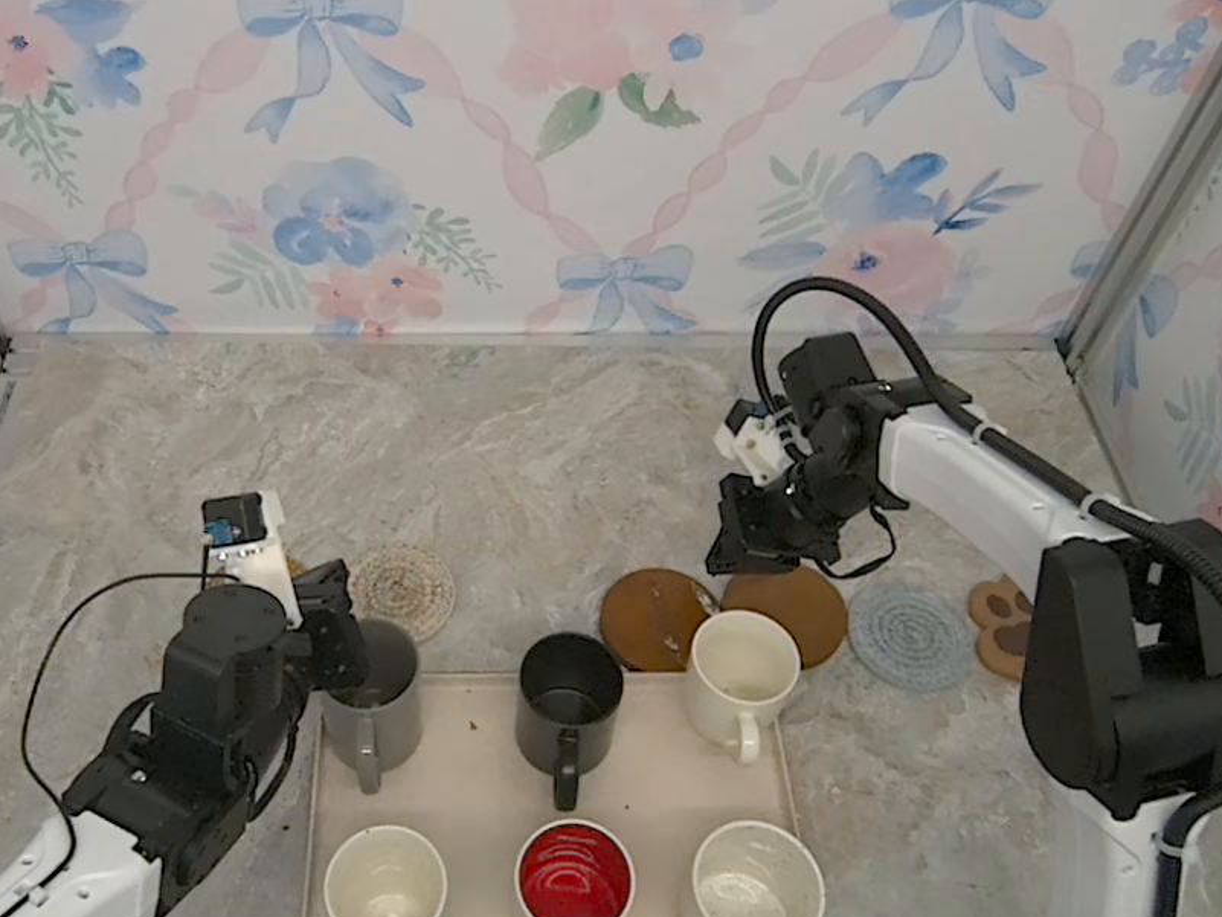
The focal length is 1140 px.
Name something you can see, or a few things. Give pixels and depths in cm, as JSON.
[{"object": "red inside white mug", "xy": [575, 878], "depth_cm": 85.4}, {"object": "white mug", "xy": [755, 890], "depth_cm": 85.3}, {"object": "beige serving tray", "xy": [664, 786], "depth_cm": 91.8}, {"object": "white mug blue handle", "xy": [385, 890], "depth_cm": 84.4}]
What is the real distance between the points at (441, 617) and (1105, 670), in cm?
56.7
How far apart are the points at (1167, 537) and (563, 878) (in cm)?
48.4
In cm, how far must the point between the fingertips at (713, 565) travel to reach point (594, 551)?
12.3
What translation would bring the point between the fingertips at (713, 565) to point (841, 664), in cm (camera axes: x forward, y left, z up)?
0.5, -11.3, -8.7
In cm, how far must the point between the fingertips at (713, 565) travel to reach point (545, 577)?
15.5
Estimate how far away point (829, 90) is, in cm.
104.0
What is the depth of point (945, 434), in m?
0.703
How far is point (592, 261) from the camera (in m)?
1.188
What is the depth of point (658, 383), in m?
1.196
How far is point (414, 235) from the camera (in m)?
1.164
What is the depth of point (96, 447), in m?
1.140
